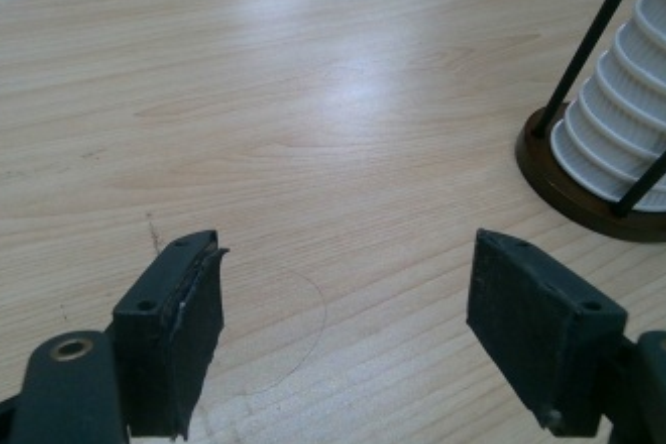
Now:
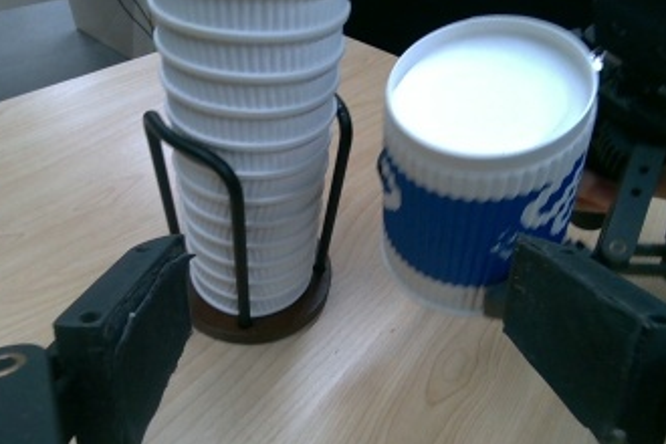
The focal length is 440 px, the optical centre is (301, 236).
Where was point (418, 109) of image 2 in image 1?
out of view
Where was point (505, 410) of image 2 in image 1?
out of view
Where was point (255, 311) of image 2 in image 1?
[638, 201]
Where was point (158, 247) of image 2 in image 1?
on the gripper
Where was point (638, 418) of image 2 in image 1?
on the gripper
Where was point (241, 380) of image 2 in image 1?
[604, 267]
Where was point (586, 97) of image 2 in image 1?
out of view
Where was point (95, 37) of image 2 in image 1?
out of view
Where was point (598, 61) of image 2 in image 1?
out of view
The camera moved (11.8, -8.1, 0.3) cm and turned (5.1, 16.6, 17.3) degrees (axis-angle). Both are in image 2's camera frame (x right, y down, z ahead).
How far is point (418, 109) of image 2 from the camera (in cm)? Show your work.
Same point in image 1: out of view, so can't triangulate
Depth ≈ 13.3 cm
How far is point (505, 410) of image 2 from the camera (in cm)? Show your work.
Same point in image 1: out of view, so can't triangulate
Depth ≈ 24.5 cm
